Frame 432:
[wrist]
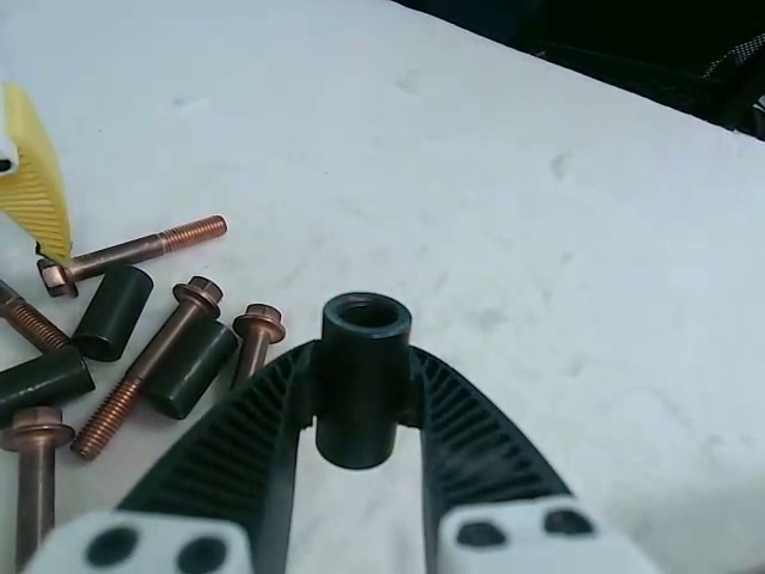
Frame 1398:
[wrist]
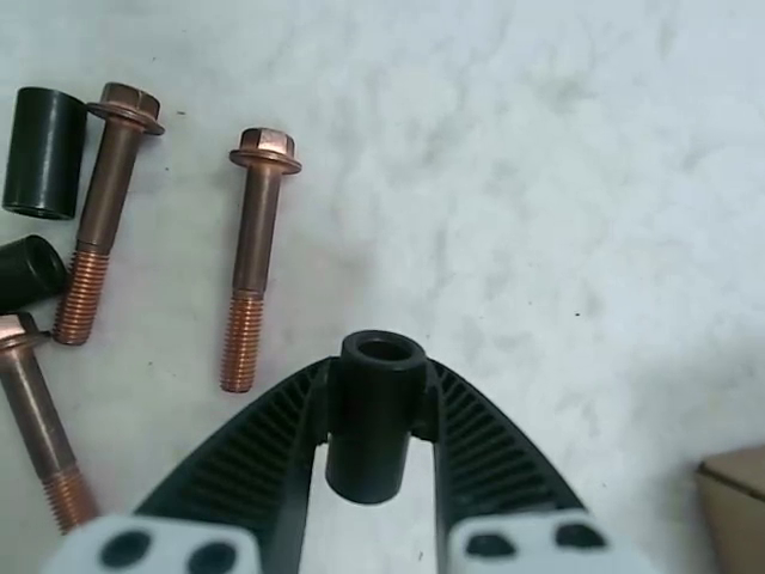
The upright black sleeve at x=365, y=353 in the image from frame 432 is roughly twenty-three millimetres across.
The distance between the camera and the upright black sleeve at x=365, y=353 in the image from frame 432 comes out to one hundred nineteen millimetres.
